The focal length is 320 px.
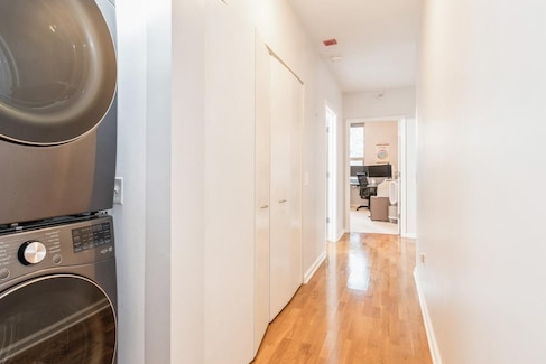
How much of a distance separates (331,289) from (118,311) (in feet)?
8.07

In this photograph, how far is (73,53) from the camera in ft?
2.90

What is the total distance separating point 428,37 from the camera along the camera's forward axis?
2458 millimetres

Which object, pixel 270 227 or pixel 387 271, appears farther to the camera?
pixel 387 271

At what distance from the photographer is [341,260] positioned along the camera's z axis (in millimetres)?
4398

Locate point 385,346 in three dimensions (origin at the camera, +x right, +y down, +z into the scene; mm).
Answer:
(730, 1094, 2267)

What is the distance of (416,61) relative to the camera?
4063mm

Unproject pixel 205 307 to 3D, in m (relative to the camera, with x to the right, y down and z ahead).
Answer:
(-0.33, 0.60, 1.51)

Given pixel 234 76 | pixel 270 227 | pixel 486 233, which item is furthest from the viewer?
pixel 270 227

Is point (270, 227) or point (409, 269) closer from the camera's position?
point (270, 227)

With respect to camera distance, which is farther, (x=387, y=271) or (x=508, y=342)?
(x=387, y=271)

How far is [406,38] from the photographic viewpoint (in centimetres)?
377

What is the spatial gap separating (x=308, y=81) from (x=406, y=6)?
1.12 m

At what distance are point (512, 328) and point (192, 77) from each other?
1.32m

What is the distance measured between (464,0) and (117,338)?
1.81 m

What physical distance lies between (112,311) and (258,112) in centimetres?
144

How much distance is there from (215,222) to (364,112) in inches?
203

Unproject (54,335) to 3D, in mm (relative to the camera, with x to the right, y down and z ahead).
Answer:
(-628, 439, 867)

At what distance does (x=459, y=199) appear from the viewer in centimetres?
146

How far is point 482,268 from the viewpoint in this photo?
1.11 metres

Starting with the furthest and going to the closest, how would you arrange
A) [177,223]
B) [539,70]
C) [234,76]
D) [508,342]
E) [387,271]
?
[387,271]
[234,76]
[177,223]
[508,342]
[539,70]

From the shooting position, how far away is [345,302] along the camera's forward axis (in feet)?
9.79

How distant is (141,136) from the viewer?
1238 mm
